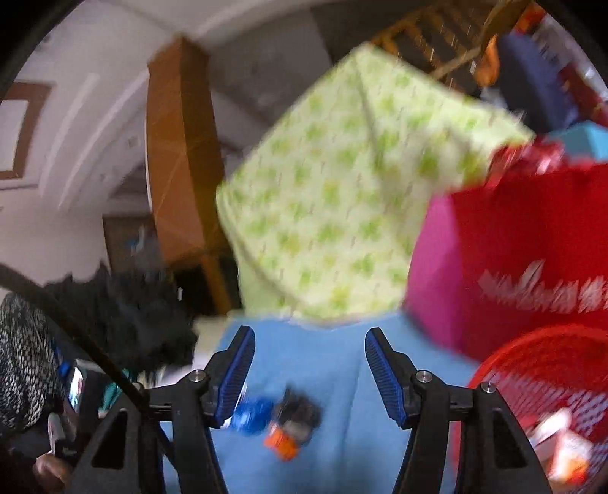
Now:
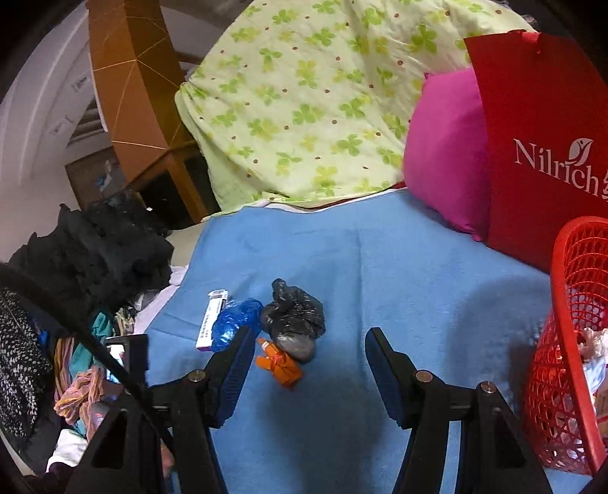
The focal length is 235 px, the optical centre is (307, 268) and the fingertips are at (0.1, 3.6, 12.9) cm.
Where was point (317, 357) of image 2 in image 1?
[312, 442]
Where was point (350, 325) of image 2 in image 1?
[340, 424]
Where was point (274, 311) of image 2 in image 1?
[283, 406]
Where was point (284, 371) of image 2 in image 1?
[285, 449]
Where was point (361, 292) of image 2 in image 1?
[353, 400]
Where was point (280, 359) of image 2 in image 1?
[283, 439]
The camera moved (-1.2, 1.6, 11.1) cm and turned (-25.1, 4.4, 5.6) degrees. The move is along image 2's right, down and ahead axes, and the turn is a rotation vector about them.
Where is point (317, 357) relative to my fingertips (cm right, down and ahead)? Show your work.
In image 1: (312, 442)
Lens distortion: too large to triangulate
Depth by eye ≈ 26.9 cm
Right of the camera ≈ 1.2 cm
Down from the camera ≈ 10.8 cm
From the fingertips = (right, down, depth) - fingertips = (1.2, 10.8, 26.9) - (0.1, 3.6, 12.9) = (1.1, 7.2, 14.0) cm
Between the fingers? no
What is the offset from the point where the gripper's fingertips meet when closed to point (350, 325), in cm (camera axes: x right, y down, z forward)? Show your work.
In image 1: (340, 424)
Lens distortion: too large to triangulate
Depth by eye ≈ 29.2 cm
Right of the camera ≈ 5.4 cm
Down from the camera ≈ 7.4 cm
From the fingertips = (right, down, depth) - fingertips = (5.4, 7.4, 29.2) - (0.1, 3.6, 12.9) = (5.3, 3.8, 16.3) cm
Between the fingers? no
